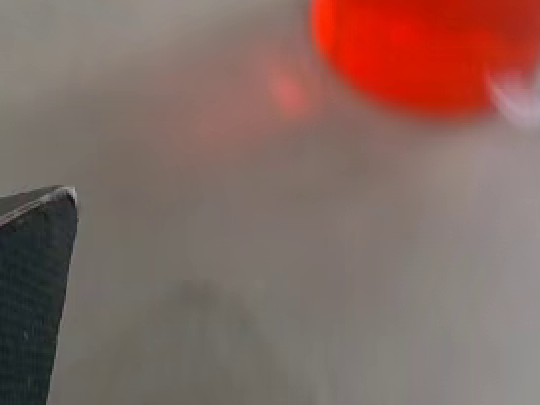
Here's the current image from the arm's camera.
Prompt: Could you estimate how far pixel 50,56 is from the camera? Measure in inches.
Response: It's about 9.1 in away.

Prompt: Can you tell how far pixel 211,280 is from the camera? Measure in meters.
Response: Roughly 0.191 m from the viewpoint.

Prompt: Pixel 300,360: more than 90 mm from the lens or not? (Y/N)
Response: Y

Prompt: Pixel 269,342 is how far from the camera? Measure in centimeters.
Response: 18.2 cm or so.

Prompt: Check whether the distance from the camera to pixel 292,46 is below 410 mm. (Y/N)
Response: Y

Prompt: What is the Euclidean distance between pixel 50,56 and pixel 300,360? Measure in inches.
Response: About 4.7 in.

